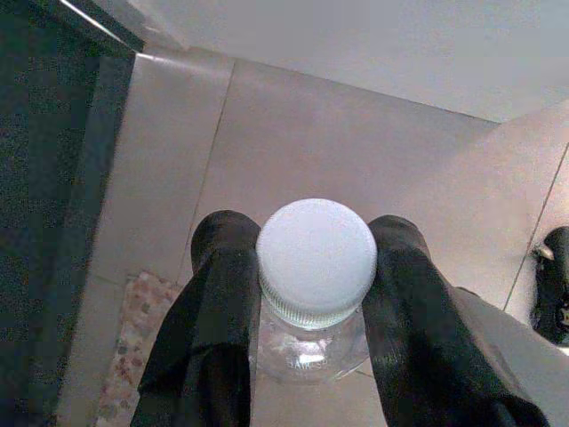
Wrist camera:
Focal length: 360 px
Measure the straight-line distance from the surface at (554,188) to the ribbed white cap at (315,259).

About 26.2 in.

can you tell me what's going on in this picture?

a black gripper is around a clear bottle with a white cap, seen from above a pale tiled floor.

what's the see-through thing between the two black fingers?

it's a clear bottle with a lid on it.

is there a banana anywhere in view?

no, there's no banana in view.

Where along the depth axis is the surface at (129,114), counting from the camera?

About 27.5 in.

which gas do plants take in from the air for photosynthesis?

carbon dioxide

